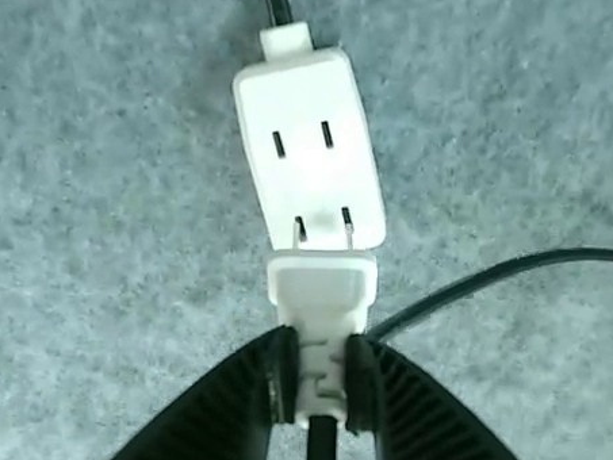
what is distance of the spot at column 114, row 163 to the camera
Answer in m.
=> 0.175 m.
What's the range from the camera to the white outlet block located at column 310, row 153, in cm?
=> 15.4 cm.
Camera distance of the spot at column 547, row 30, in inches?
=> 5.9 in.
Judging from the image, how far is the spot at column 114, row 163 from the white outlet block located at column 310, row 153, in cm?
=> 5.8 cm.
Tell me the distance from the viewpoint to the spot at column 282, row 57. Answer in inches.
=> 6.0 in.
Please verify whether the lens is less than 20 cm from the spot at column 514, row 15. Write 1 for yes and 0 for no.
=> 1
